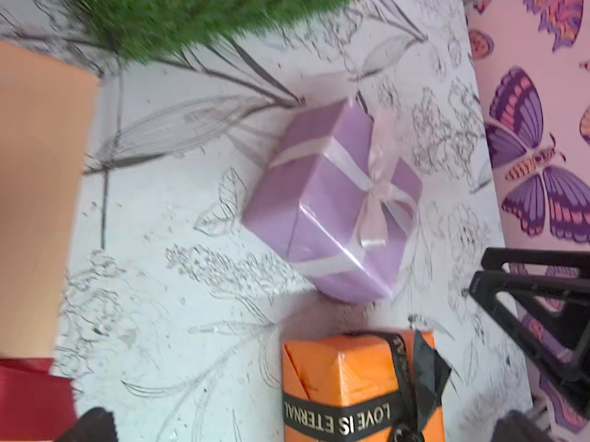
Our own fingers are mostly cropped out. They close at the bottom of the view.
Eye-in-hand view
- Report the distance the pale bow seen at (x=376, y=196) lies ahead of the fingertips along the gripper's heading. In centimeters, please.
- around 27.1 cm
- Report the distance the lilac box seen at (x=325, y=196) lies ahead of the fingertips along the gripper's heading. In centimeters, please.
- around 23.5 cm
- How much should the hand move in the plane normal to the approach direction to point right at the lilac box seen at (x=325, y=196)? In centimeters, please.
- right: 1.4 cm; down: 5.9 cm
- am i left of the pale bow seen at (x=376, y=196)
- yes
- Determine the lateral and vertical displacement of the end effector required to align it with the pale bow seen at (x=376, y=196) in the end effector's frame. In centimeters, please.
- right: 6.2 cm; down: 7.6 cm
